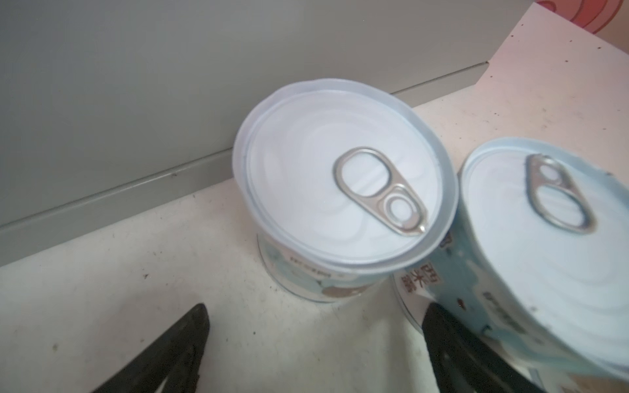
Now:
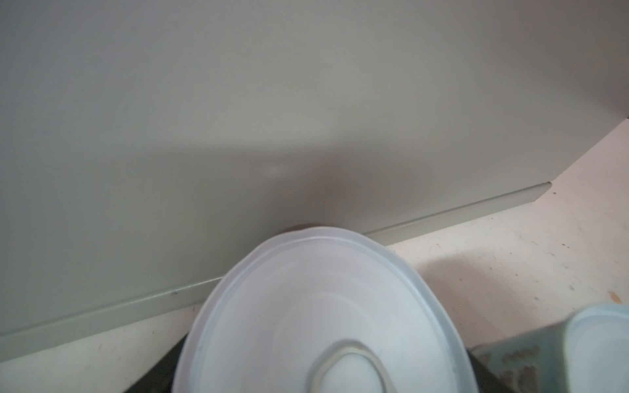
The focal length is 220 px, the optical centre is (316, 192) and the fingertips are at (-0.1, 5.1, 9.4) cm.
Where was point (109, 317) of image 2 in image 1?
[115, 204]
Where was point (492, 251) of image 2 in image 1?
[442, 123]
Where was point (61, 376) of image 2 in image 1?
[85, 259]
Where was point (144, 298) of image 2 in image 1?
[146, 181]
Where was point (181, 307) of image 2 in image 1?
[180, 196]
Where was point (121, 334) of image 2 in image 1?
[130, 223]
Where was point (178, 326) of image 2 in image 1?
[184, 210]
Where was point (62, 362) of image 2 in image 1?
[80, 251]
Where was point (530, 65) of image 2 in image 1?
out of view
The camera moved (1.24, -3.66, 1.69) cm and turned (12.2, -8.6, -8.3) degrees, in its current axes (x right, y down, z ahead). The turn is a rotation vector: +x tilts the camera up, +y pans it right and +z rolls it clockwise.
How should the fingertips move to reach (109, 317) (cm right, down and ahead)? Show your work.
In image 1: (115, 204)
Lens distortion: small, but non-square pixels can throw off triangulation
Estimated depth ~ 9.9 cm
Right of the camera ~ -9.4 cm
Down from the camera ~ 5.3 cm
From the fingertips = (right, down, depth) - fingertips = (-9.4, 5.3, 9.9) - (-0.1, 5.1, 9.4) = (-9.3, 0.2, 0.5) cm
Would closing now pinch that exact spot? no
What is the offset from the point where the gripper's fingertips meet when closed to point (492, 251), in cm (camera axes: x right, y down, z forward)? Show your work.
In image 1: (442, 123)
Lens distortion: small, but non-square pixels can throw off triangulation
Estimated depth ~ 15.5 cm
Right of the camera ~ 12.4 cm
Down from the camera ~ 3.8 cm
From the fingertips = (right, down, depth) - fingertips = (12.4, 3.8, 15.5) - (-0.1, 5.1, 9.4) = (12.5, -1.3, 6.1) cm
Would closing now pinch that exact spot? no
